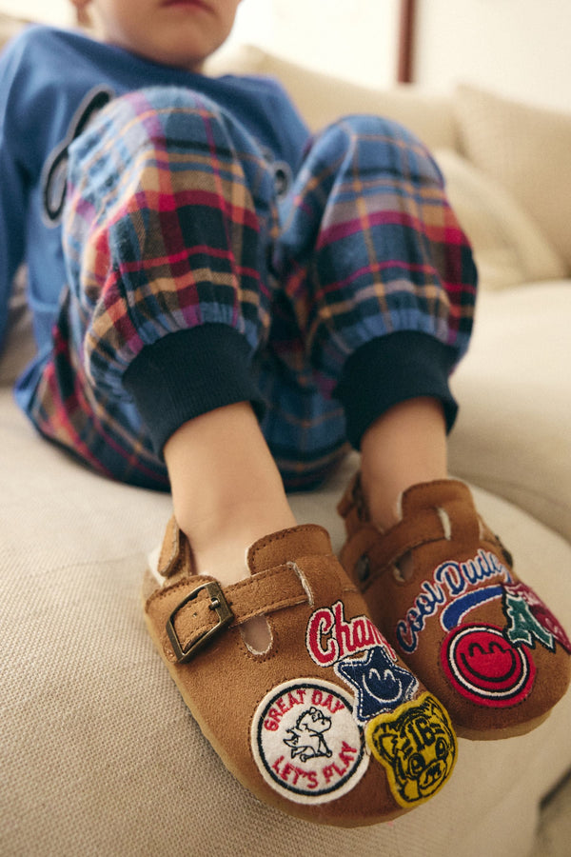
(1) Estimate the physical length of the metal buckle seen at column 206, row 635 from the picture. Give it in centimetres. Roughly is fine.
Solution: 4 centimetres
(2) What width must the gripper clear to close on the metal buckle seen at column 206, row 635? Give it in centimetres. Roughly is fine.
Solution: 2 centimetres
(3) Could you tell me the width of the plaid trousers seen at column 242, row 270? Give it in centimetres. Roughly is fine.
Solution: 24 centimetres
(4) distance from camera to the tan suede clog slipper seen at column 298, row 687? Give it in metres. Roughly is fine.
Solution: 0.37 metres
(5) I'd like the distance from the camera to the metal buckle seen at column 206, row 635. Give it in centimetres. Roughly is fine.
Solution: 39 centimetres
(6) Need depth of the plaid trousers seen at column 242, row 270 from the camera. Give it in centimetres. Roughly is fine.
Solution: 46 centimetres
